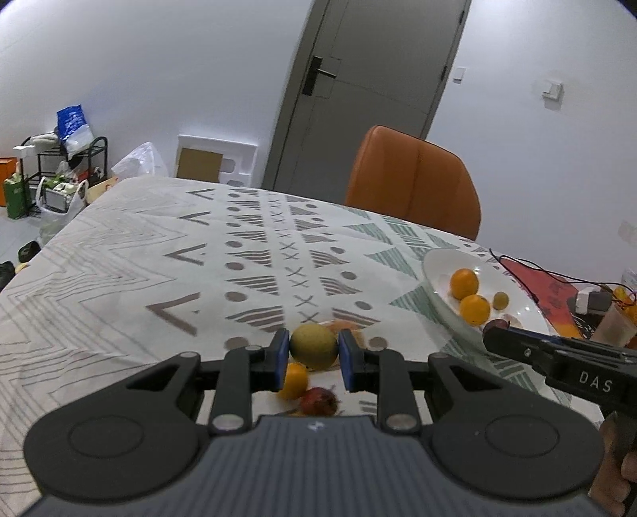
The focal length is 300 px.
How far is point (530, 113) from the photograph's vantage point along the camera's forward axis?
0.861 metres

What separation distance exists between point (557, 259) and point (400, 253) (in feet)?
2.636

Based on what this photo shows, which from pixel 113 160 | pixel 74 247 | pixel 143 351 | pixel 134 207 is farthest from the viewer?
pixel 113 160

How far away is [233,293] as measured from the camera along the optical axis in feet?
0.818

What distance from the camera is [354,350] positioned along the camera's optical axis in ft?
0.372

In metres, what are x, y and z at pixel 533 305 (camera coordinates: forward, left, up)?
(0.341, -0.313, -0.058)

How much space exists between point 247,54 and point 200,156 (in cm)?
61.8

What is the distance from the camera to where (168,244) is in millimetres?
285

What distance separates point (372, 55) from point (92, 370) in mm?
1751

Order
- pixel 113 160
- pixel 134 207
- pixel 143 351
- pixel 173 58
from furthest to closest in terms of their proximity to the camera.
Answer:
pixel 113 160 > pixel 173 58 > pixel 134 207 > pixel 143 351

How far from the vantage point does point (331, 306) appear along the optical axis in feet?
0.893

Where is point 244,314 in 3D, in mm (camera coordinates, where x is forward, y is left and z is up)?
(233, 58, -39)

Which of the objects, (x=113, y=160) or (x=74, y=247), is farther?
(x=113, y=160)

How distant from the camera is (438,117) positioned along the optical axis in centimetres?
150.5

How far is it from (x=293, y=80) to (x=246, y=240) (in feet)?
4.565

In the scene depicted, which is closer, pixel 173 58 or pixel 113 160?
pixel 173 58

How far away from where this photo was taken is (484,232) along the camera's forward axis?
115.6 cm

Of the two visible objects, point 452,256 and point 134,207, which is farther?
point 452,256

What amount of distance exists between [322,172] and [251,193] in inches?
50.87

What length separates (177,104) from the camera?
1305 mm

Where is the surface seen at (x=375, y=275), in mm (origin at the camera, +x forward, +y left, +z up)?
(343, -69, -12)

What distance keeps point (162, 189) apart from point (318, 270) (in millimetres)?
272

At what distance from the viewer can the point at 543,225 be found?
2.780ft
